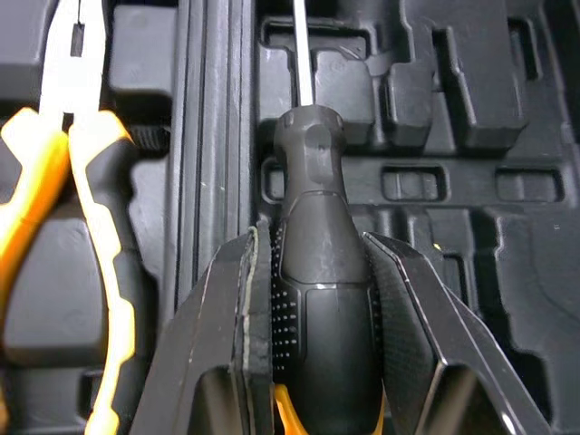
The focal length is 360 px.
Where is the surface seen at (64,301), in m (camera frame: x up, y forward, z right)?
(-0.025, 0.105, -0.067)

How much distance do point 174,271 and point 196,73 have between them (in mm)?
67

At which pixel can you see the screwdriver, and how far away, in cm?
(322,180), 8.9 cm

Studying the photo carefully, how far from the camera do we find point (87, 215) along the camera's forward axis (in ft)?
0.360

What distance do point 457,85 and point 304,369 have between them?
11.5 cm

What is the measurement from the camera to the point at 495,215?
12.3 cm

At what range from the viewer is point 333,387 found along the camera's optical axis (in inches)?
2.73

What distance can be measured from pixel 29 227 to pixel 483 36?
17.3 cm

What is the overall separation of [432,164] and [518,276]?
4.8 cm

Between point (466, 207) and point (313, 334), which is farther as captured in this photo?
point (466, 207)

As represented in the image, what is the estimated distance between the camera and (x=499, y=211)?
0.124 m

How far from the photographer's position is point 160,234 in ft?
0.369

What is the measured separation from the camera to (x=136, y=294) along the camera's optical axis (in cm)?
10.6

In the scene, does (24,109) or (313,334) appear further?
(24,109)

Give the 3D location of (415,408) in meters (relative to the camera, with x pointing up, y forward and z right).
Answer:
(-0.033, 0.061, 0.022)

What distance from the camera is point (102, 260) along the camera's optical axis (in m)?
0.106

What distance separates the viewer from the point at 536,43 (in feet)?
0.467
